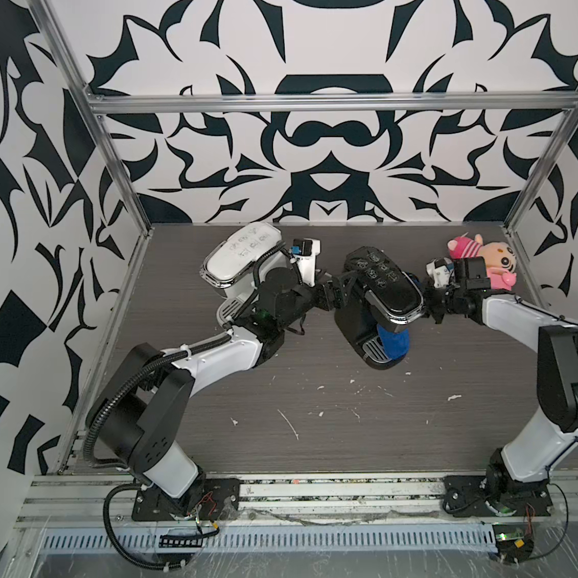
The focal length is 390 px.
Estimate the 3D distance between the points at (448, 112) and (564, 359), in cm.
70.8
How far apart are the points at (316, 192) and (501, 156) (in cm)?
53.1
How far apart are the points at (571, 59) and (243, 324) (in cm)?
94.1
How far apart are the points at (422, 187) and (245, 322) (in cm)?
73.4
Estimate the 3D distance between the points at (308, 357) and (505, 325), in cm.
46.0
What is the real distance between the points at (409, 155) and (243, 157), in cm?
46.6
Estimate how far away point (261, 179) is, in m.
1.139
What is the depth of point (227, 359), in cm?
55.8
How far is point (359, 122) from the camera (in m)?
1.002
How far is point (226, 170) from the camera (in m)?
1.108
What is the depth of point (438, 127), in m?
1.010
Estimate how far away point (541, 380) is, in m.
0.528
